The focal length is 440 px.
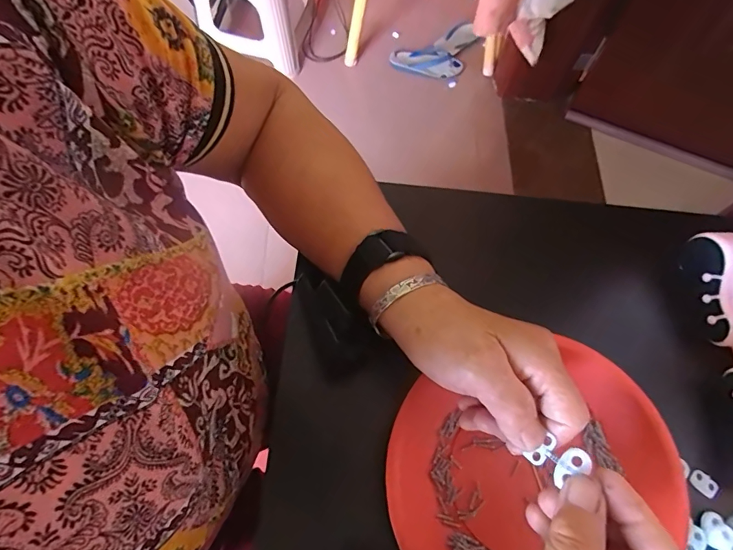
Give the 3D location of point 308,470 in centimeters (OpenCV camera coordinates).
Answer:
(-4.3, 14.6, 32.3)

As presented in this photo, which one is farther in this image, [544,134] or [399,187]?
[544,134]

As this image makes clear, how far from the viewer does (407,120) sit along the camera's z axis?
1.544 metres

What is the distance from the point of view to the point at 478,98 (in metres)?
1.493

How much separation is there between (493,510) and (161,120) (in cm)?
33.0

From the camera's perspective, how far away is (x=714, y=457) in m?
0.322

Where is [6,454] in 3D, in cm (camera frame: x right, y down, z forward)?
(-14.3, 7.2, 17.7)

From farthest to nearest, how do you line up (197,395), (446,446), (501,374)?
(446,446)
(197,395)
(501,374)

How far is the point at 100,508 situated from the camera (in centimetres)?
20.3

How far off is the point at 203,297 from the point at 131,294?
0.153ft

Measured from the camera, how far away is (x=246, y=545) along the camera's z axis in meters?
0.349

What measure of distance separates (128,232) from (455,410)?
0.238 m

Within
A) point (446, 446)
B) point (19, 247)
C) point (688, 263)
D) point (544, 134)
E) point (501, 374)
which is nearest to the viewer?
point (19, 247)

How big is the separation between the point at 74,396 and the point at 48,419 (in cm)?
1.3

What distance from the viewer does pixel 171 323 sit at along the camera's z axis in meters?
0.258

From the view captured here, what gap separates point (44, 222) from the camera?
203 millimetres

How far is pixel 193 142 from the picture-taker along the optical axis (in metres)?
0.290

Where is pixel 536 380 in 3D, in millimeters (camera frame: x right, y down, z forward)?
(89, 55, 223)

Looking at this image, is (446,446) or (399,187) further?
(399,187)

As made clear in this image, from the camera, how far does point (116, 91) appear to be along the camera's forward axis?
0.240m

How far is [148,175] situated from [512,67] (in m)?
1.498

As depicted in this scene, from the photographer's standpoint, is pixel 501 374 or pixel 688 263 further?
pixel 688 263

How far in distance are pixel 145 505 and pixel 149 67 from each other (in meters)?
0.233
